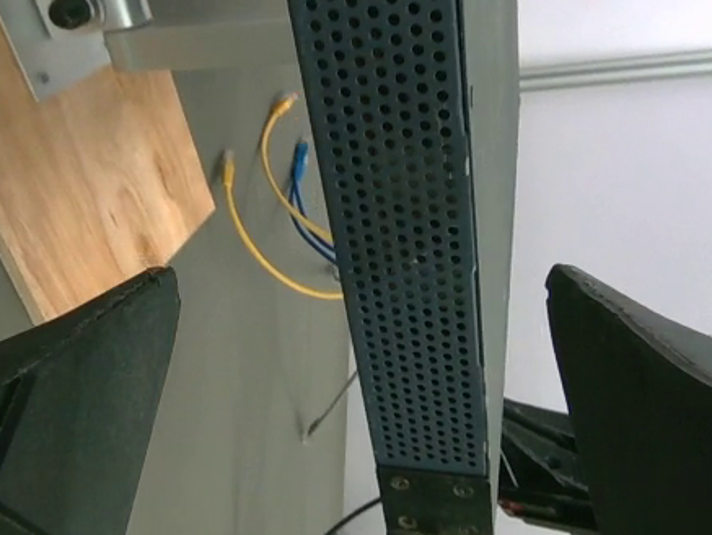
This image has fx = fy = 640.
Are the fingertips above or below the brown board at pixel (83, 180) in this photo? Below.
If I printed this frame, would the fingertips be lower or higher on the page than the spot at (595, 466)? Higher.
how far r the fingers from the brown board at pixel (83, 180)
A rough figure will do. 0.37 m.
